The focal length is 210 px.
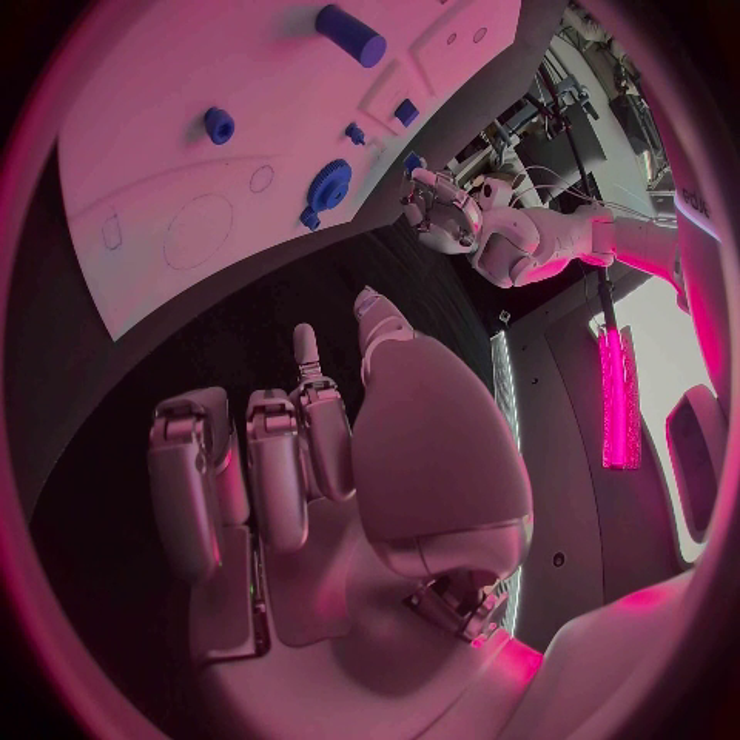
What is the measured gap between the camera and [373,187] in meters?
0.319

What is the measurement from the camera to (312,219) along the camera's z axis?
9.12 inches

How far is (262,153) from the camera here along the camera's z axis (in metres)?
0.105

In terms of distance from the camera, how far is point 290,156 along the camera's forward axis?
137 mm

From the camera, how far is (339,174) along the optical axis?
0.647 feet

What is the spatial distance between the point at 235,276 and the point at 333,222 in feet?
0.612

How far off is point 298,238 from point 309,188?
10.2 cm

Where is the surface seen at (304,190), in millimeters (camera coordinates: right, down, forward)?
(-68, -162, 193)

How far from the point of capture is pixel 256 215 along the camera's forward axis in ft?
0.543

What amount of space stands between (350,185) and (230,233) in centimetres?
18.8

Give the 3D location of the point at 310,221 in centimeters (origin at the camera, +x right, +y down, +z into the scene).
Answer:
(-6.9, -15.2, 23.2)

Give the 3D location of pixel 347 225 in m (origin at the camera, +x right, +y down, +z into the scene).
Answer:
(-0.038, -0.252, 0.408)

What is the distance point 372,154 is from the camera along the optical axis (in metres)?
0.226

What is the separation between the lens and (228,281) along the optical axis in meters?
0.225

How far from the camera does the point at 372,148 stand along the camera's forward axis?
0.213 m
